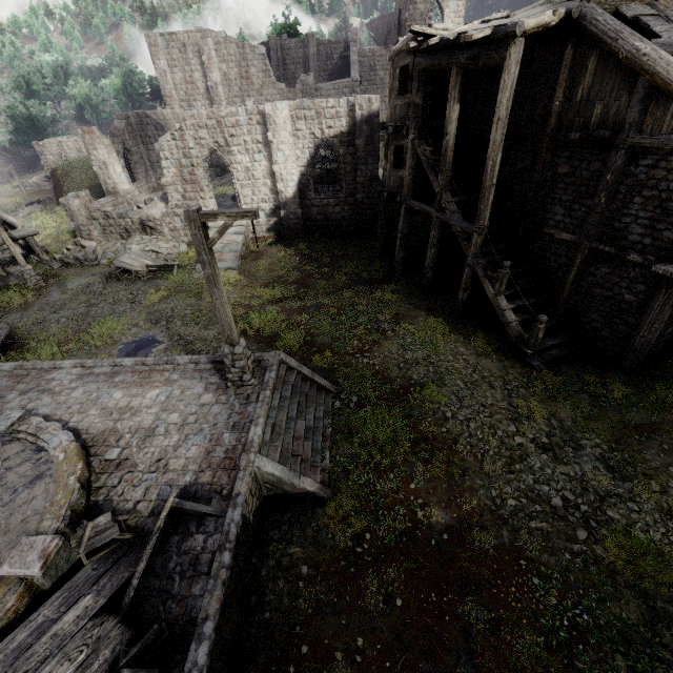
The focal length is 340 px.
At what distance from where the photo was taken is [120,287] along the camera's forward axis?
18875 mm

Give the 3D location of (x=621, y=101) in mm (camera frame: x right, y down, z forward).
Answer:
(7822, -6439, 9219)

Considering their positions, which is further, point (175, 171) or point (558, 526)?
point (175, 171)

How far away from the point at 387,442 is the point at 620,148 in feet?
34.1

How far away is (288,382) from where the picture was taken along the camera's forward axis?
1012 centimetres

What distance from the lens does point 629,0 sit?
9.70 metres

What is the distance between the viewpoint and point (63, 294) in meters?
18.6

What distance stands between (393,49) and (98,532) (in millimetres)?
18577

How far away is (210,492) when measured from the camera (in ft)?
23.1

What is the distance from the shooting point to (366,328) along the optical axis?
46.4ft

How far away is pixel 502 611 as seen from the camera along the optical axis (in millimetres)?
6332

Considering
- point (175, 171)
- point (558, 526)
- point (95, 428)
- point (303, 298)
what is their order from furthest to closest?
point (175, 171) → point (303, 298) → point (95, 428) → point (558, 526)

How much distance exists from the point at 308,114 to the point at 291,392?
16.8 m

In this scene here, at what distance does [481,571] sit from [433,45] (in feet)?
51.3

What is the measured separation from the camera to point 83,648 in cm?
475

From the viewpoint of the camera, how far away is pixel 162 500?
22.9 feet

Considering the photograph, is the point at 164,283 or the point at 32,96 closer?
the point at 164,283

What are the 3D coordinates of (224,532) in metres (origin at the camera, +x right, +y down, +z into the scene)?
(-2.09, 3.65, 6.27)

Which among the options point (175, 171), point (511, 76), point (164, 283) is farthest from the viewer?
point (175, 171)

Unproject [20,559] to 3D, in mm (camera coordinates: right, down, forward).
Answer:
(-5099, 3606, 5430)

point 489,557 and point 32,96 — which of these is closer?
point 489,557

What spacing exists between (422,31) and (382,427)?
1293 cm

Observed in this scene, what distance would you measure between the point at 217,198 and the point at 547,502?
2822 centimetres
